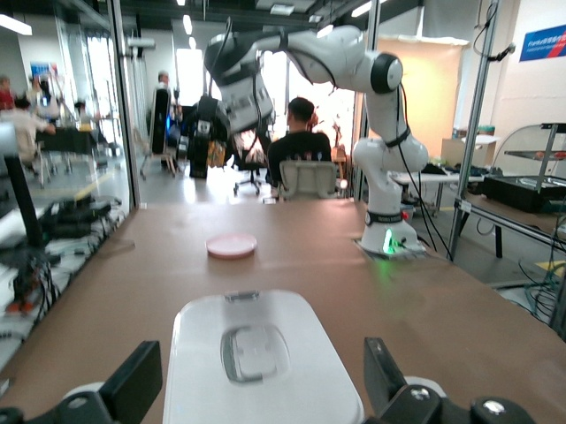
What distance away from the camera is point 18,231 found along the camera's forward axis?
118.3cm

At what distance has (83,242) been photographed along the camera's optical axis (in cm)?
122.2

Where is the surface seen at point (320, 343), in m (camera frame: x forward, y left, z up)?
(0.535, -0.054, -0.199)

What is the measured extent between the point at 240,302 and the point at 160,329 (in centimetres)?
29.0

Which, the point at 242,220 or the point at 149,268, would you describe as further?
the point at 242,220

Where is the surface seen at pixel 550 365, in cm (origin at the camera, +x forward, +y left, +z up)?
(70.2, -54.6, -30.8)

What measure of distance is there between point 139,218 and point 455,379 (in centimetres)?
138.0

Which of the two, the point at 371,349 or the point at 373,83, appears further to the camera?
the point at 373,83

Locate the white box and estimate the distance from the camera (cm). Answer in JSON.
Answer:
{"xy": [266, 389], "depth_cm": 44.5}

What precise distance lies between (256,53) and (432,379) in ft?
2.409

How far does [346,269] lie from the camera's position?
1105mm

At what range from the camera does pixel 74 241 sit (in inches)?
48.67

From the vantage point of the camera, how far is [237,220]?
5.140 ft

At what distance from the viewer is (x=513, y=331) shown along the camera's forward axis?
808 mm

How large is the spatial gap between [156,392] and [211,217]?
1.488 meters

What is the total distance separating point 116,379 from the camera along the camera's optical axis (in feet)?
0.383

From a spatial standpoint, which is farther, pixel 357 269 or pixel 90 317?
pixel 357 269

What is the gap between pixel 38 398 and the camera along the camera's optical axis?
0.602 m
